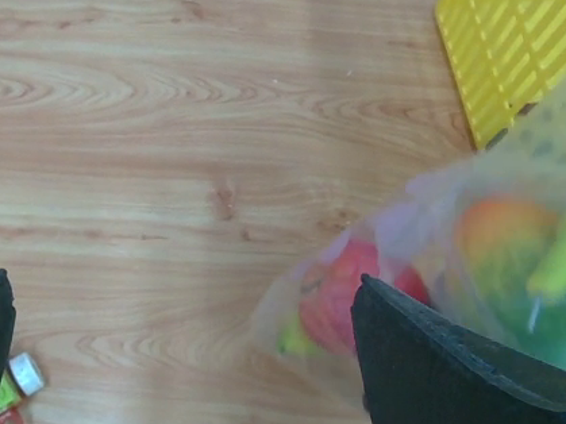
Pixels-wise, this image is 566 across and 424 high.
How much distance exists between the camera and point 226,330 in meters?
0.42

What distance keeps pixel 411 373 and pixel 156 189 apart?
35.4 centimetres

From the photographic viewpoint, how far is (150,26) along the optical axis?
49.4 cm

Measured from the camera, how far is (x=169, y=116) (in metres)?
0.47

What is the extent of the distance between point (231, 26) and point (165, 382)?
0.30 m

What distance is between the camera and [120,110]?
46.1 centimetres

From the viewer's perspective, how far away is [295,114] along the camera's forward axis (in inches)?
19.22

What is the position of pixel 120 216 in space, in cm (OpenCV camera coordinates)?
(-12.4, 0.4, 43.1)

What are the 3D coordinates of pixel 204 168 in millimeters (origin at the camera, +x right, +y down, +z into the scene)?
(-63, -35, 457)

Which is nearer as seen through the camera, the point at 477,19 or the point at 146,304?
the point at 146,304

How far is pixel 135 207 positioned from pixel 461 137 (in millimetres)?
272

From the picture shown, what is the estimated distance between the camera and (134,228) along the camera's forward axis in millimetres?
430

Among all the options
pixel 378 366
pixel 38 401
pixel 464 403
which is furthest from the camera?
pixel 38 401

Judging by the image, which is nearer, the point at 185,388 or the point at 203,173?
the point at 185,388

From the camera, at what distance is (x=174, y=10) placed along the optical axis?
1.653 feet

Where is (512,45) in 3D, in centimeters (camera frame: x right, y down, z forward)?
(15.0, -11.1, 41.9)

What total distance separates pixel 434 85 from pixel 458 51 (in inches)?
1.30

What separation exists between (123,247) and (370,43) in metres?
0.28

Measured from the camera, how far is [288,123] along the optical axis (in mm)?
484

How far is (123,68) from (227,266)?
0.19 meters

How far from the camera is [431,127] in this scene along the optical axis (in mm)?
506

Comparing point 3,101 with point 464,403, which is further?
point 3,101

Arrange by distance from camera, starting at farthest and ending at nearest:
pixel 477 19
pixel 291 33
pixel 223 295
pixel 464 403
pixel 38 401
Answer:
pixel 291 33, pixel 477 19, pixel 223 295, pixel 38 401, pixel 464 403
